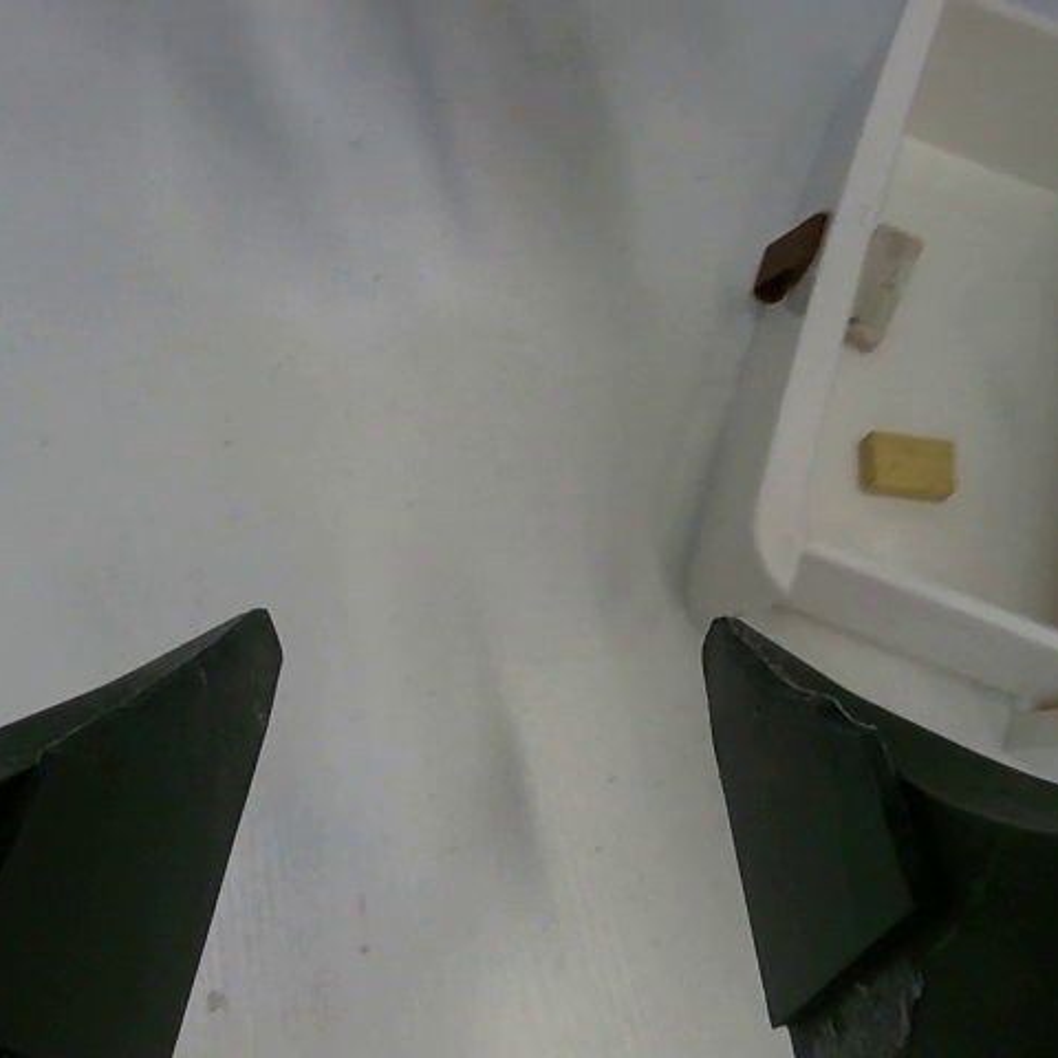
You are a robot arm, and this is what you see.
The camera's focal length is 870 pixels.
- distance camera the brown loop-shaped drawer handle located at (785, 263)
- 31.3 centimeters
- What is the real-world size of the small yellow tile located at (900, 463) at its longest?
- 3.6 centimeters
